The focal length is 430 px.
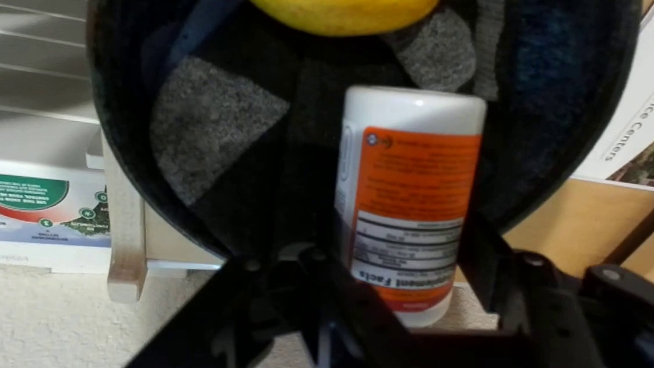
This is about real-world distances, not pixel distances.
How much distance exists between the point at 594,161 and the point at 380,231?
17.9cm

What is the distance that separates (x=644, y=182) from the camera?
26.8 centimetres

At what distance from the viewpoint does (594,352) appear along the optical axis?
82 mm

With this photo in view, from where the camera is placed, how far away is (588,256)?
0.990 feet

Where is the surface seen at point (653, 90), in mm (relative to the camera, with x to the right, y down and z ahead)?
(174, -50, 229)

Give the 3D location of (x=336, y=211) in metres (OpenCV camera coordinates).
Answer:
(0.004, 0.011, 0.163)

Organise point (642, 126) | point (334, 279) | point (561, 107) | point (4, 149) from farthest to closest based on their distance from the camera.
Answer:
point (4, 149) → point (642, 126) → point (561, 107) → point (334, 279)

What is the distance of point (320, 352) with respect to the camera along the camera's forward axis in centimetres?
10.7

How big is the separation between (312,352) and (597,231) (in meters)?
0.26

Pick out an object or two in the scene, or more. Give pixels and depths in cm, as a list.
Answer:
- bowl (570,107): 16.7 cm

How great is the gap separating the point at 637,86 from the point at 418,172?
165mm

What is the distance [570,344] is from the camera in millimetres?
84

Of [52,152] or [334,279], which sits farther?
[52,152]

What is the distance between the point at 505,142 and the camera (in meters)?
0.19

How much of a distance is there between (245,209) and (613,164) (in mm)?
220

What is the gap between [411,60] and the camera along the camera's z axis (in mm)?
175

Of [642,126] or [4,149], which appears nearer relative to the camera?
[642,126]

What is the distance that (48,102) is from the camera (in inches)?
15.92
